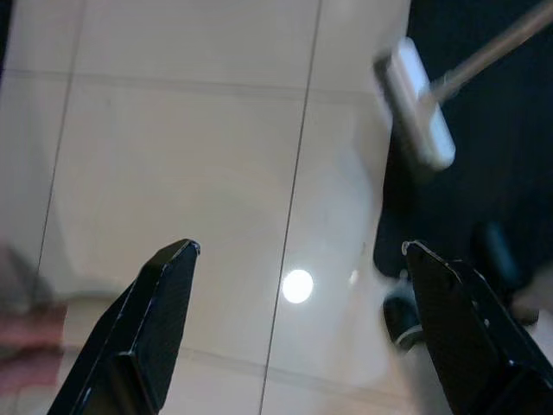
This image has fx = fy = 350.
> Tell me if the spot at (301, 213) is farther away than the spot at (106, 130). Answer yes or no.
No.
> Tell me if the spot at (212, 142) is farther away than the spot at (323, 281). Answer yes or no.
Yes.
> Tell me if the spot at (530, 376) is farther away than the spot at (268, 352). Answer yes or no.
No.
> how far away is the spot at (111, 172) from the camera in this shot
Its depth is about 81.1 cm.
